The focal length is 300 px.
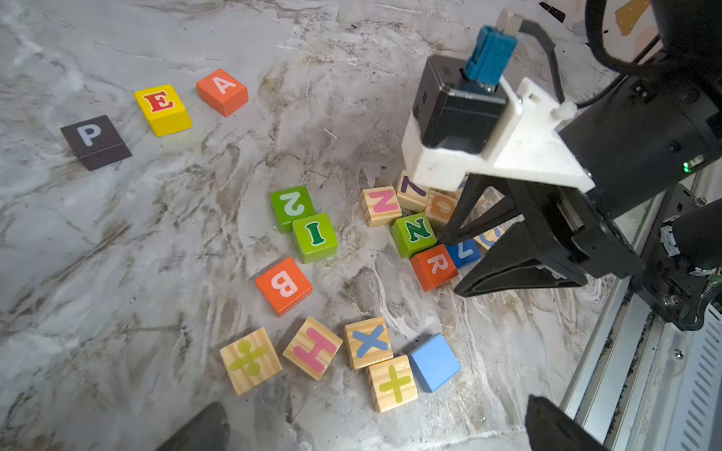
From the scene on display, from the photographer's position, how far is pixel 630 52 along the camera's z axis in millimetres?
515

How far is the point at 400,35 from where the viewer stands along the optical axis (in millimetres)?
399

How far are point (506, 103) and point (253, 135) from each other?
0.750 feet

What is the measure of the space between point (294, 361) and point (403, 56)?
1.151 ft

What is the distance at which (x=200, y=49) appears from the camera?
1.040 ft

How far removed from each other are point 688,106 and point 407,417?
0.741 feet

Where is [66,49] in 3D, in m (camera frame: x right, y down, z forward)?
(-0.252, -0.141, 0.285)

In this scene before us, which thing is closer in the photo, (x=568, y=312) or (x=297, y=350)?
(x=297, y=350)

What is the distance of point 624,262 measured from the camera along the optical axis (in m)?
0.148

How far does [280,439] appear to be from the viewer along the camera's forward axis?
7.43 inches

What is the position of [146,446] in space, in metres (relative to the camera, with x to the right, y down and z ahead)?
(-0.125, 0.122, 0.176)

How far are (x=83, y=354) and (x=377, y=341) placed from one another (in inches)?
7.25

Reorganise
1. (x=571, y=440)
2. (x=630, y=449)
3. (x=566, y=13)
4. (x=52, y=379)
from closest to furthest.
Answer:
(x=571, y=440)
(x=52, y=379)
(x=630, y=449)
(x=566, y=13)

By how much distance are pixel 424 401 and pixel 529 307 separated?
13.3 cm

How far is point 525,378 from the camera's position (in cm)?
23.8

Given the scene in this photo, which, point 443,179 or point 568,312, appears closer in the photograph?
point 443,179

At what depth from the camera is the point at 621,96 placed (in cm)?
14.3

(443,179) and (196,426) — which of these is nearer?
(196,426)

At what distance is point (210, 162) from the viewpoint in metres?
0.266

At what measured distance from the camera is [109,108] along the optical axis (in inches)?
10.57

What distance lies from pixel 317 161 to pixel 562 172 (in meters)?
0.205

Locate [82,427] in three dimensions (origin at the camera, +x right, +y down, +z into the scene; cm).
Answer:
(-15.9, 10.9, 17.5)

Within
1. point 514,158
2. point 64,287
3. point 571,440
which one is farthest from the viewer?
point 64,287
